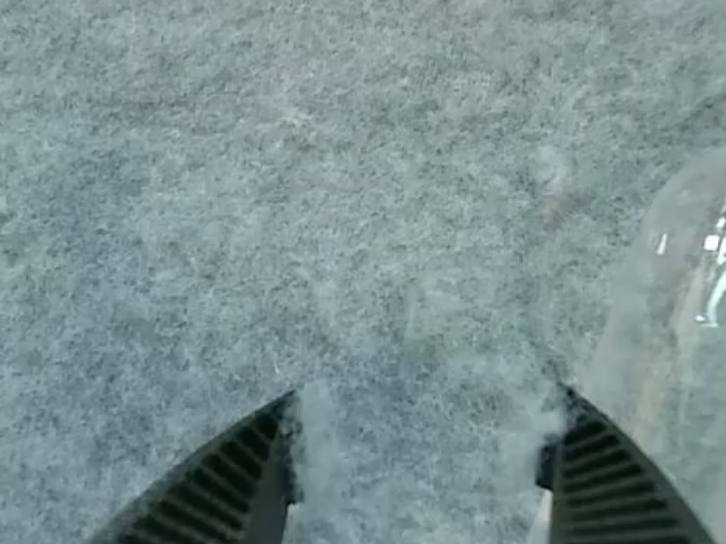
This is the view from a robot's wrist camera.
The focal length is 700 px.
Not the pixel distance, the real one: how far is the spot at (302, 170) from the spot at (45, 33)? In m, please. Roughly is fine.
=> 0.10
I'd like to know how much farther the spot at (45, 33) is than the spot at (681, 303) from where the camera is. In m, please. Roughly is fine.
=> 0.07
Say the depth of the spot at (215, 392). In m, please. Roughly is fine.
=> 0.17
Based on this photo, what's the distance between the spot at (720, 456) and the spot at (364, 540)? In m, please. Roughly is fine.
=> 0.07
